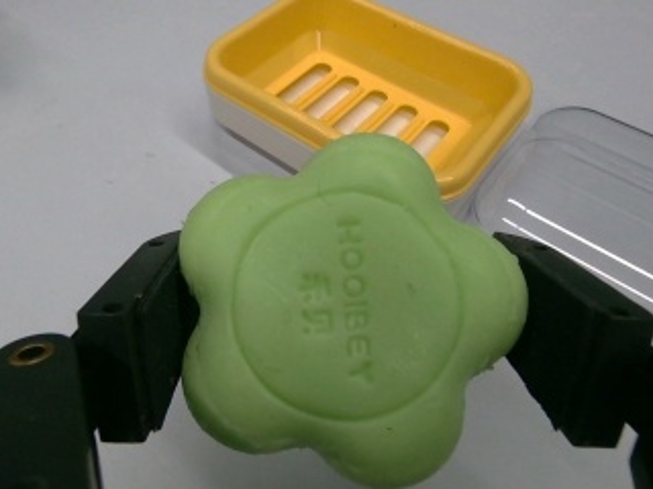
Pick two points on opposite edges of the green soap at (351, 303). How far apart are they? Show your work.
True size ≈ 5.7 cm
Opposite edges: (181, 257), (508, 346)
Size in the image = √((508 - 181)² + (346 - 257)²) = 339 px
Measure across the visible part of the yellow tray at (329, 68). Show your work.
True size ≈ 13.0 cm
Opposite edges: (221, 38), (494, 152)
Size in the image = √((494 - 221)² + (152 - 38)²) = 296 px
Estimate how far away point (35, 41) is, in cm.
26.3
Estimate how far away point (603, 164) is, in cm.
21.0
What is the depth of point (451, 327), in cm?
6.8
